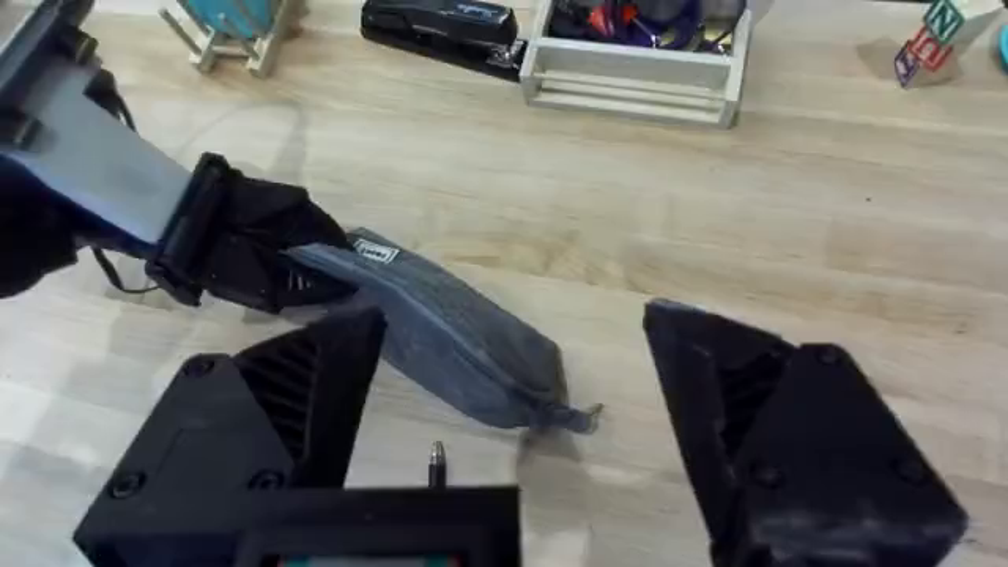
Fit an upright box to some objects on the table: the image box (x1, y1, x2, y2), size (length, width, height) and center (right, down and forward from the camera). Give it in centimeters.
colorful letter block: [907, 25, 953, 71]; [2.9, 1.1, 4.9]; [33.5, -17.8, 46.0] cm
colorful letter block: [895, 43, 920, 88]; [2.4, 0.9, 2.4]; [33.5, -18.2, 47.5] cm

